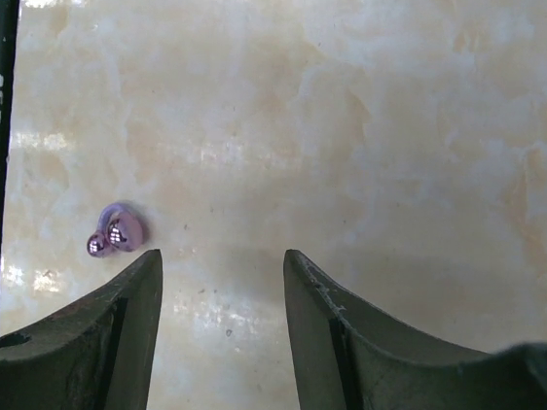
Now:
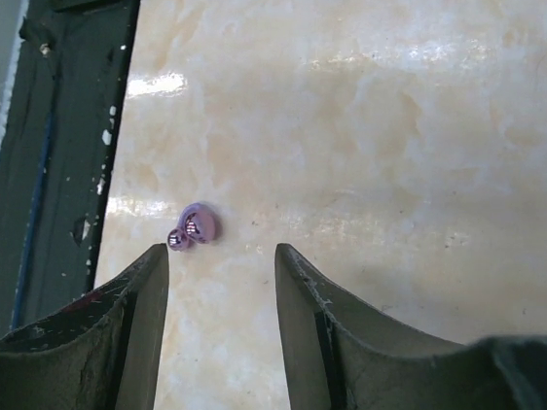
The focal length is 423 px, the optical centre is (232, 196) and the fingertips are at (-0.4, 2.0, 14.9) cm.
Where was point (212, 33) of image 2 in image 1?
out of view
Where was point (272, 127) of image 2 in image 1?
[204, 119]
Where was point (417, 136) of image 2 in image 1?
[363, 141]
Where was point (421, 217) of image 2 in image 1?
[364, 228]
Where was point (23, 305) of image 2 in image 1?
out of view
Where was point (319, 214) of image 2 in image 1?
[259, 220]
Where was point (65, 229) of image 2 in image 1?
out of view
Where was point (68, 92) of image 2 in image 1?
out of view
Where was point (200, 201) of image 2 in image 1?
[122, 200]
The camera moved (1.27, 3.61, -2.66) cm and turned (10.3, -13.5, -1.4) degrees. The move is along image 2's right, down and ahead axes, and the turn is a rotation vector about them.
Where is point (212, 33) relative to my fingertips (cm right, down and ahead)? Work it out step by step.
Match in image 1: out of view, so can't triangulate
Depth: about 25.2 cm
Right of the camera = (x - centre x) * depth / focal length = (212 - 232) * 25.2 / 423 = -1.2 cm
Down from the camera = (y - centre y) * depth / focal length = (33 - 196) * 25.2 / 423 = -9.7 cm
Offset = (right, down, depth) - fingertips = (-1.2, -9.7, 25.2) - (-0.4, 2.0, 14.9) = (-0.8, -11.7, 10.3) cm
Between the fingers? no
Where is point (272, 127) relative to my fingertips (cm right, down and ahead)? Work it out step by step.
Match in image 1: (204, 119)
Lens distortion: small
With the camera's turn undone = (204, 119) rotated by (-10.3, 13.5, 1.4) degrees = (305, 196)
Parallax in y = 196 - 127 = 69 px
Pixels from centre = 196 - 196 = 0 px
Depth = (focal length * move down - pixels from centre * move ahead) / parallax = (423 * 3.61 - 0 * (-2.66)) / 69 = (1527.03 - 0) / 69 = 1527.03 / 69 = 22.1 cm
Right of the camera = (x - centre x) * depth / focal length = (272 - 232) * 22.1 / 423 = 2.1 cm
Down from the camera = (y - centre y) * depth / focal length = (127 - 196) * 22.1 / 423 = -3.6 cm
Offset = (right, down, depth) - fingertips = (2.1, -3.6, 22.1) - (-0.4, 2.0, 14.9) = (2.5, -5.6, 7.2) cm
Between the fingers? no
